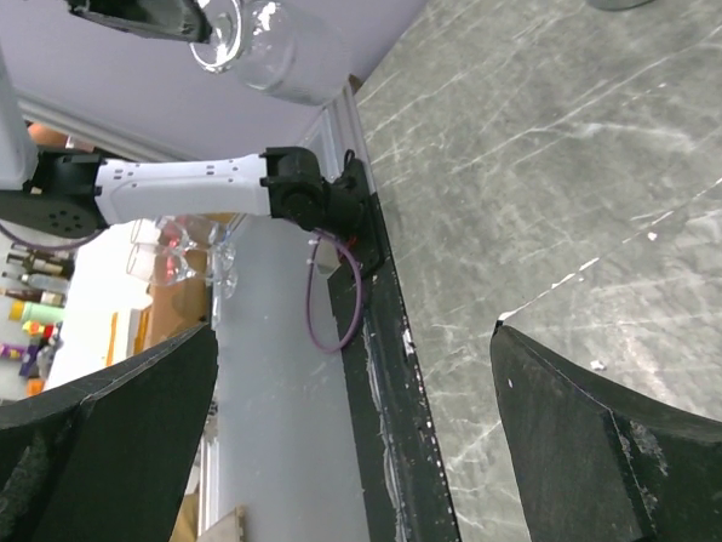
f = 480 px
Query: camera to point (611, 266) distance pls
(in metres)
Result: 0.369m.
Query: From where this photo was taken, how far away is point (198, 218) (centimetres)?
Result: Approximately 106.3cm.
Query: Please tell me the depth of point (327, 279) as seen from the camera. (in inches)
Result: It's 27.4in away.
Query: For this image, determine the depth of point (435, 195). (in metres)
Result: It's about 0.563m away.
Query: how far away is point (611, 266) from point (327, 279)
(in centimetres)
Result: ~41.0cm
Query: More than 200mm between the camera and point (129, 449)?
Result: nope
